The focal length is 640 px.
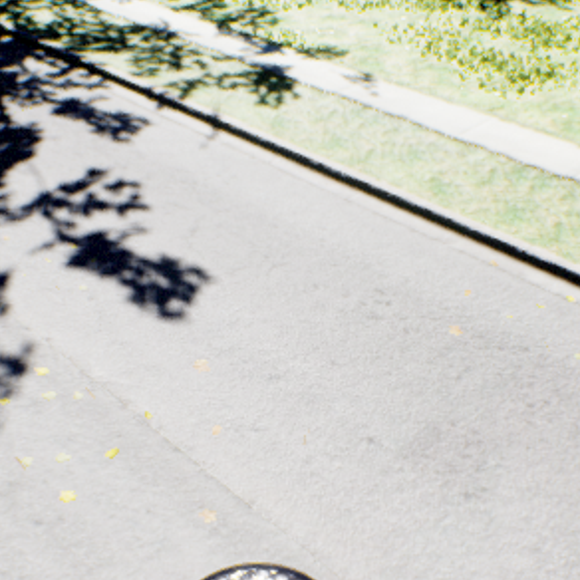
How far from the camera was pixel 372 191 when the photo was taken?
809cm

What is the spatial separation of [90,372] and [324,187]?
13.6 feet

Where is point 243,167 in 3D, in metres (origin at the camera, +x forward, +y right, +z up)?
(8.53, -0.60, 1.51)

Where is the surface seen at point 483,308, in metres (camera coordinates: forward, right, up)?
(6.23, 1.89, -0.22)

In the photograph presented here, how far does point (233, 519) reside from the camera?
4062 millimetres

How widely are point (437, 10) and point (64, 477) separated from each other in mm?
14904

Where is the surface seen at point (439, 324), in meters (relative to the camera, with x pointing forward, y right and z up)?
(5.98, 1.41, -0.36)

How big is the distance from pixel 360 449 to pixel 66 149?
6.04 meters

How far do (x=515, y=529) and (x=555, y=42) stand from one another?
502 inches

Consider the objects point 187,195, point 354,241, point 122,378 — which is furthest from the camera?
point 187,195

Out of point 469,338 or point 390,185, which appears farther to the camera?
point 390,185

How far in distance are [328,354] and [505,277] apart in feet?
7.81

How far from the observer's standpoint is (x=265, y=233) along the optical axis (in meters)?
7.18

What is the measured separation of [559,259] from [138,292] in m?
4.39

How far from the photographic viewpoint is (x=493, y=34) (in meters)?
14.6

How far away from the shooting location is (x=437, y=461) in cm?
457

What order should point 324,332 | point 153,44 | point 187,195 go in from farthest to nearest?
1. point 153,44
2. point 187,195
3. point 324,332

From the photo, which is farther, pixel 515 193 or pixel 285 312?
pixel 515 193

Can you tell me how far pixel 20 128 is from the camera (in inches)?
359

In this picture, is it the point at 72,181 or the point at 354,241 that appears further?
the point at 72,181

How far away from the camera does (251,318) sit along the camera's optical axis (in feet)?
19.3

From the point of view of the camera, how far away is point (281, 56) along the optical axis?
12.1 meters

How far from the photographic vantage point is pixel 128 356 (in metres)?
5.36
